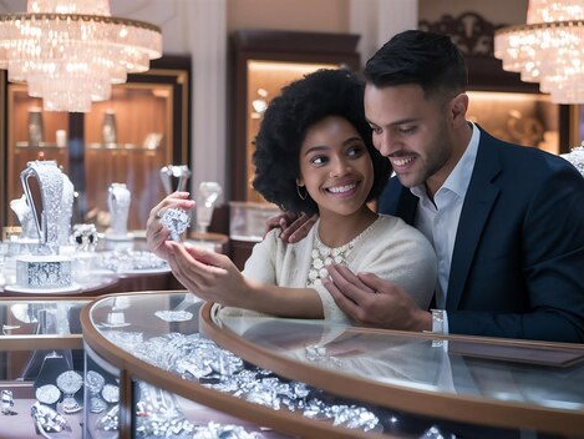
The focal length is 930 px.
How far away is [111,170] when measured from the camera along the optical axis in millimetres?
8009

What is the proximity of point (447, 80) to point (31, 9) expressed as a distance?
399 centimetres

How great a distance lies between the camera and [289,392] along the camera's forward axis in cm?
141

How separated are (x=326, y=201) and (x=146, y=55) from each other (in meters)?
3.89

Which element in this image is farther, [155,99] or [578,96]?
[155,99]

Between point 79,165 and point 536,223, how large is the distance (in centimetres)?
635

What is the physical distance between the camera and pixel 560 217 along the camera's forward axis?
6.50 ft

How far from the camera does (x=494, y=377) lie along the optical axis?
1.32m

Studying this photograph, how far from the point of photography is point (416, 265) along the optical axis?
1.95m

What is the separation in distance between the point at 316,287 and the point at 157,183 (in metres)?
6.35

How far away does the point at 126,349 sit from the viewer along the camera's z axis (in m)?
1.73

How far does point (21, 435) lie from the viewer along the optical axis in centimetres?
214

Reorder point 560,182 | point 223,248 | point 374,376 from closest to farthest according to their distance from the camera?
1. point 374,376
2. point 560,182
3. point 223,248

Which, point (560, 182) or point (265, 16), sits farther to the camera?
point (265, 16)

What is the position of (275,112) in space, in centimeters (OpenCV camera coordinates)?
(-4, -24, 212)

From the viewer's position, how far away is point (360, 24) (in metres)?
8.50

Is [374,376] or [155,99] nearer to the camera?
[374,376]

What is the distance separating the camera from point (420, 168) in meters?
2.00

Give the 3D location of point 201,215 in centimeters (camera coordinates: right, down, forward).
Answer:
(-63, -3, 640)

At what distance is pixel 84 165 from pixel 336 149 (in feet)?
20.2

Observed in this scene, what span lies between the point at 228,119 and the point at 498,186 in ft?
20.5

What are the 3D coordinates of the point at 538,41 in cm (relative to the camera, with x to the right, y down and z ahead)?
(154, -111, 576)

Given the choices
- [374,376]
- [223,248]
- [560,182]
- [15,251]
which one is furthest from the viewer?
[223,248]
